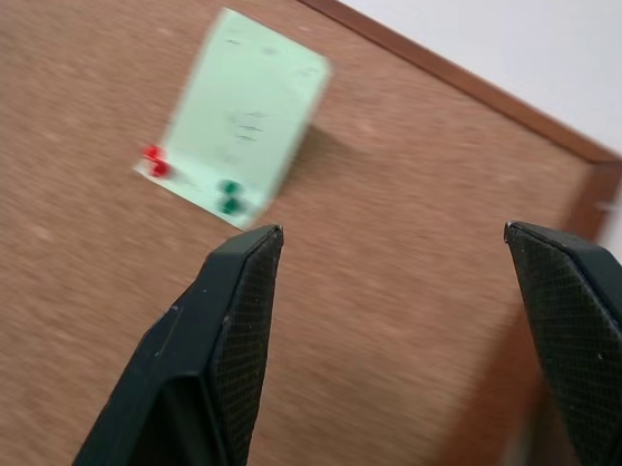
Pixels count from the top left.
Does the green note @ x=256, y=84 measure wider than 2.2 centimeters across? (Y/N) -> Y.
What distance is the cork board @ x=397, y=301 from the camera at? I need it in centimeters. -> 15.4 centimeters.
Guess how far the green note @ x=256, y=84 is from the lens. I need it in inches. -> 6.9 inches.
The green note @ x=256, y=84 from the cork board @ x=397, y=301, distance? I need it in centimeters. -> 10.1 centimeters.
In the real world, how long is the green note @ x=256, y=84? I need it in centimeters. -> 7.4 centimeters.
